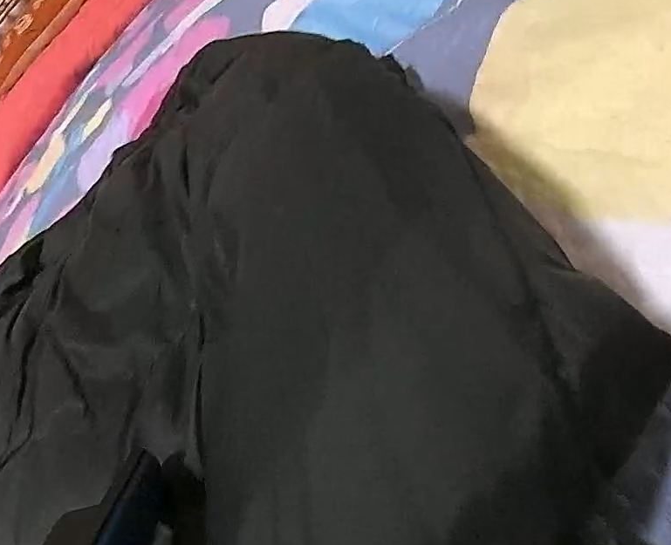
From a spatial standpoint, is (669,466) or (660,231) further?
(660,231)

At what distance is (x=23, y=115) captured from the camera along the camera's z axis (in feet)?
3.43

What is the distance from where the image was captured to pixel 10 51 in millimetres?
1034

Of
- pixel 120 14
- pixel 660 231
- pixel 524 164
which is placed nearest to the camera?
pixel 660 231

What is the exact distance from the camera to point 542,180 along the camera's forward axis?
0.12 metres

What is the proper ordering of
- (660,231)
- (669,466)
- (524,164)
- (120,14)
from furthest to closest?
(120,14), (524,164), (660,231), (669,466)

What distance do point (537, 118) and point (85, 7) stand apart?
1.23 m

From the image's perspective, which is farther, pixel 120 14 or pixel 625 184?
pixel 120 14

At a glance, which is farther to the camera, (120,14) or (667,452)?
(120,14)

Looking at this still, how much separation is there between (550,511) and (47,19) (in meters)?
1.34

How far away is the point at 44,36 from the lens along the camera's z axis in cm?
102.6

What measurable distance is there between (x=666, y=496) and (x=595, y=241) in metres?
0.05

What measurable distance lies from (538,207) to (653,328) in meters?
0.04

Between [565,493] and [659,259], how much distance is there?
50mm

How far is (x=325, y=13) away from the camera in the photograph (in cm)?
27.4

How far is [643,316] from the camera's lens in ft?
0.28

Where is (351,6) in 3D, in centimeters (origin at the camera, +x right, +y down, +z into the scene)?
(1.0, -14.0, 25.7)

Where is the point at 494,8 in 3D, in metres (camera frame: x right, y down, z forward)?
(0.059, -0.098, 0.174)

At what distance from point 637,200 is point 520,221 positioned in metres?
0.03

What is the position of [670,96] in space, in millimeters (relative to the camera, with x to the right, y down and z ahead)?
(83, -45, 109)

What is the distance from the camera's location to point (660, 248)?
0.09m

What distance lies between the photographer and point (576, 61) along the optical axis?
0.13 m

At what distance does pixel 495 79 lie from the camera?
0.15 metres
